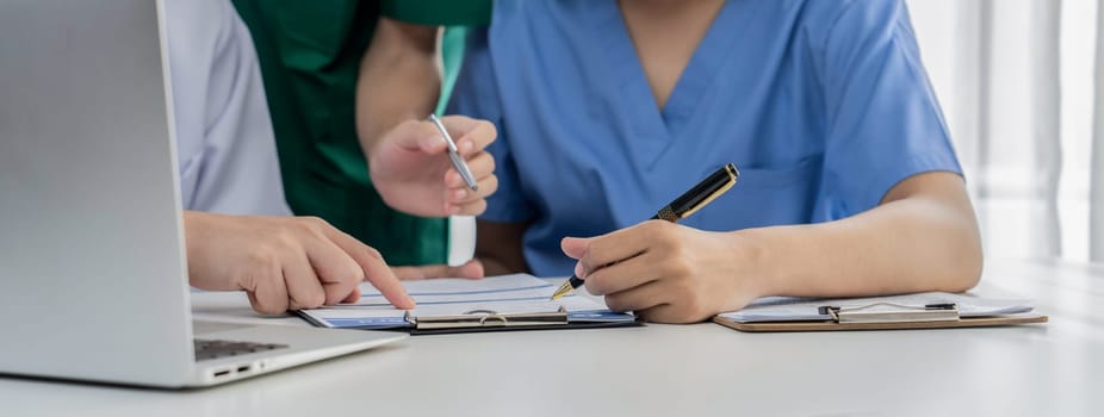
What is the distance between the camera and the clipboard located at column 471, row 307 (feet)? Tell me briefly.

4.0 ft, roughly.

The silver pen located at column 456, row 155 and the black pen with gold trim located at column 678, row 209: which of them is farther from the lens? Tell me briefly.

The more distant is the silver pen.

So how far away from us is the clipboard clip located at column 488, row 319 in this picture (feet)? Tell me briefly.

Roughly 3.8 ft from the viewpoint.

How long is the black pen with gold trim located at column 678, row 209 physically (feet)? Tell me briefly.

It's 0.5 ft long.

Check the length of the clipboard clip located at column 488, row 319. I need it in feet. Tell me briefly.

Roughly 0.3 ft.

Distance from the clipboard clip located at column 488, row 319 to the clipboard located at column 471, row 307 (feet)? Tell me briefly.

roughly 0.2 ft

